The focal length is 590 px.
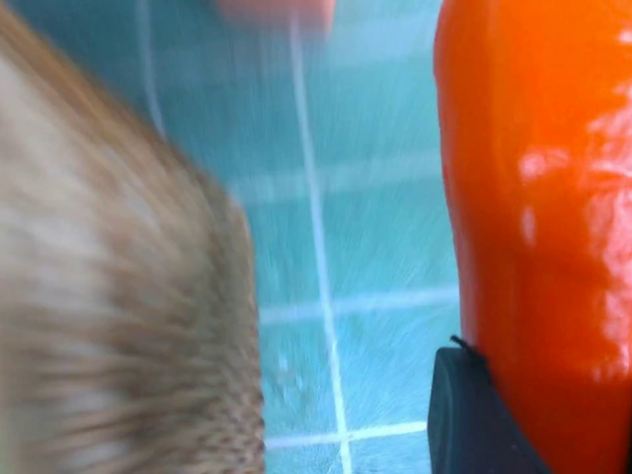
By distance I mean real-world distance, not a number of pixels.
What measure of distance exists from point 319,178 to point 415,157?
0.099 feet

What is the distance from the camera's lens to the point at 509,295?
9.2cm

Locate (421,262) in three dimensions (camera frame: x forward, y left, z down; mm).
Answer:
(182, -32, 8)

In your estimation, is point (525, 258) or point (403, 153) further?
point (403, 153)

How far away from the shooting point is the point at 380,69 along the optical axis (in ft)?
0.603

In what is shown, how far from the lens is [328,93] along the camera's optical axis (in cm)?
18.5

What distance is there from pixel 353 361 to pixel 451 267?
4.1cm

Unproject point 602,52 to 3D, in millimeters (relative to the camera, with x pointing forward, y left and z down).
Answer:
(79, -37, -24)

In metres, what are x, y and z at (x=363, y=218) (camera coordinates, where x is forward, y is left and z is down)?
(0.184, -0.015, -0.006)

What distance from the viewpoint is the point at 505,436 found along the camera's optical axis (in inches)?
3.28

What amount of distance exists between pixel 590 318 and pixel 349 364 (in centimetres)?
10.3

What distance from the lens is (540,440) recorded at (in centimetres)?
9.5

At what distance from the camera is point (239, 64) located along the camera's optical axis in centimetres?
18.7

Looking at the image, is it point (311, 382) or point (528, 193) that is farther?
point (311, 382)

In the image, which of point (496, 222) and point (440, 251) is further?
point (440, 251)

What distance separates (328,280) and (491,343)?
0.091 metres

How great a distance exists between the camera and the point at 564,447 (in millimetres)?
94

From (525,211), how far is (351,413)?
115mm

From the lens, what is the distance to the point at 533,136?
3.23 inches

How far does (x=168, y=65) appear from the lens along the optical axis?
18.9 centimetres
